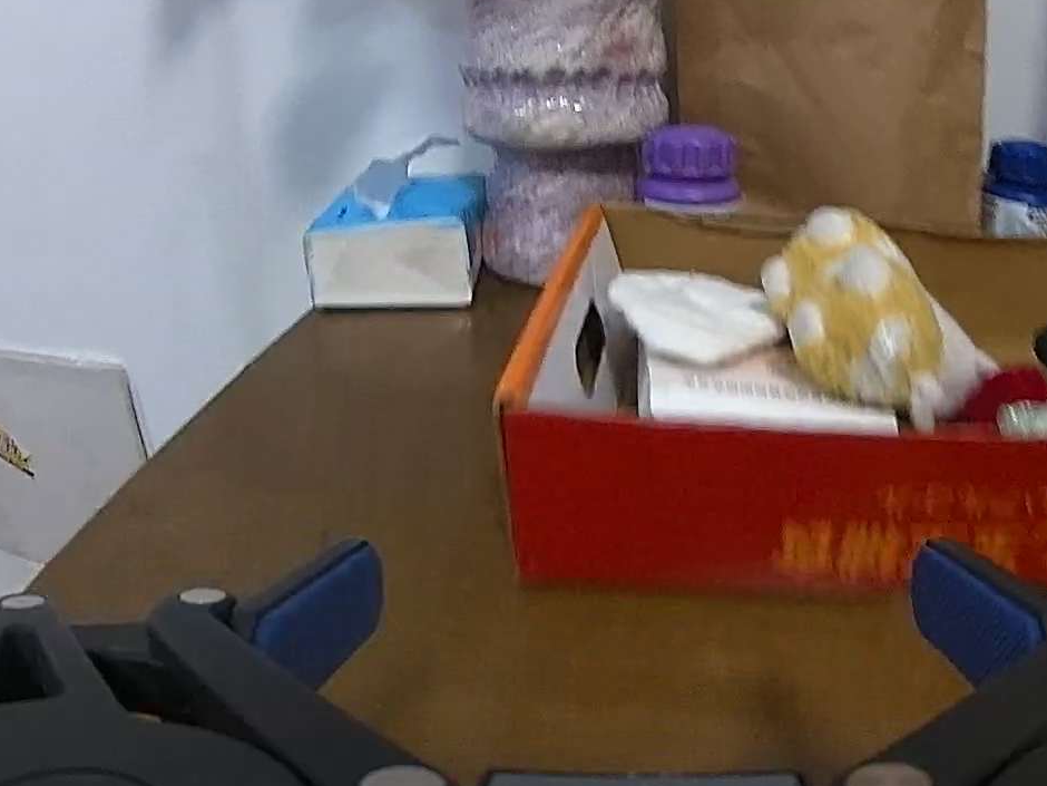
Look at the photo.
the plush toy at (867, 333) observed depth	28.8cm.
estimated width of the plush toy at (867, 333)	5.4cm.
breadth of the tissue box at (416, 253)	6.6cm.
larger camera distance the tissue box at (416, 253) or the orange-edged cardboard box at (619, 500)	The tissue box.
